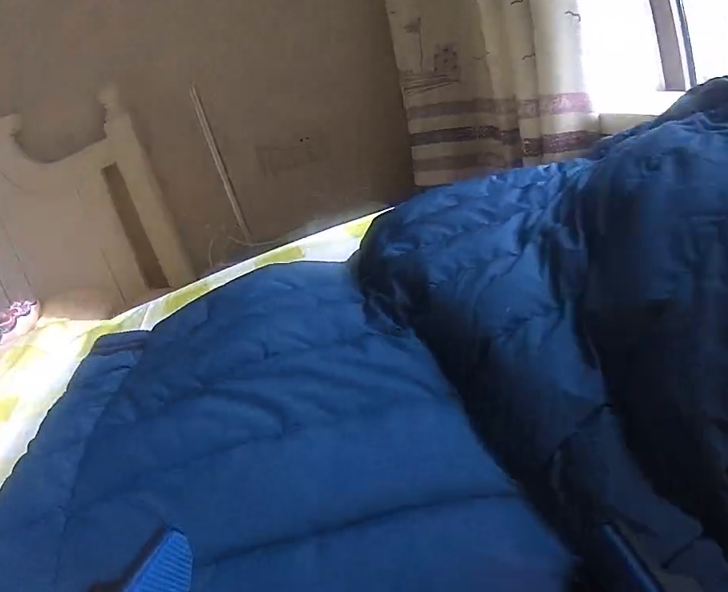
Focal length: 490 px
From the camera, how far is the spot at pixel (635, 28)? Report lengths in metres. 0.828 m
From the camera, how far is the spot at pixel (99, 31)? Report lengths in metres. 0.999 m
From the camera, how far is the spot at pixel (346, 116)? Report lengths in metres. 1.251 m
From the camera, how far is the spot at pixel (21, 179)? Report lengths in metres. 1.026 m
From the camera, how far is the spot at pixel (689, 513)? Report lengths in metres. 0.110 m
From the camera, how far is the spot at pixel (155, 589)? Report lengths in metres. 0.087 m
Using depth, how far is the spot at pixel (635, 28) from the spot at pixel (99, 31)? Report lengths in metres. 1.228 m
